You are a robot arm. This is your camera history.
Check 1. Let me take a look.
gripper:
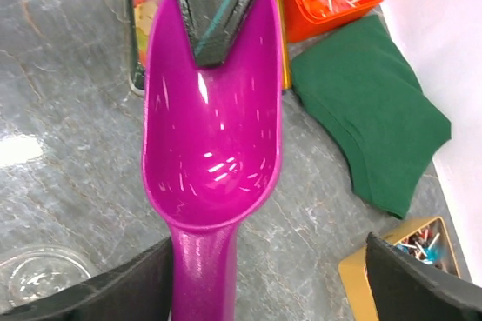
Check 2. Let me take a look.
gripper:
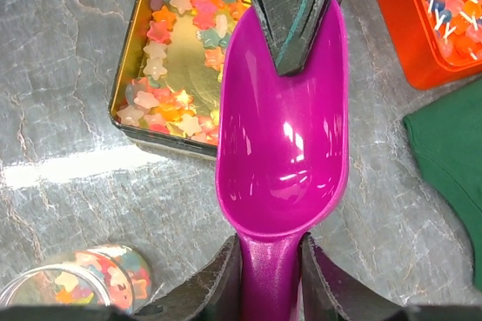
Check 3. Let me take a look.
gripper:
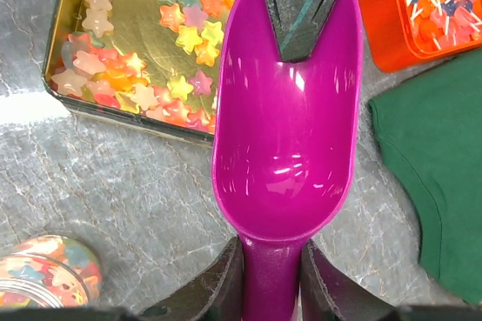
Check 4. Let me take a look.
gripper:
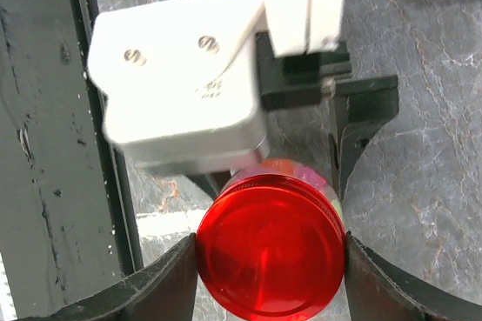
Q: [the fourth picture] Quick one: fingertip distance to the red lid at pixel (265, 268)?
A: Roughly 1.1 cm
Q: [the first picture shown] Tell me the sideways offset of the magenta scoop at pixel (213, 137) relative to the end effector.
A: Left 2.7 cm
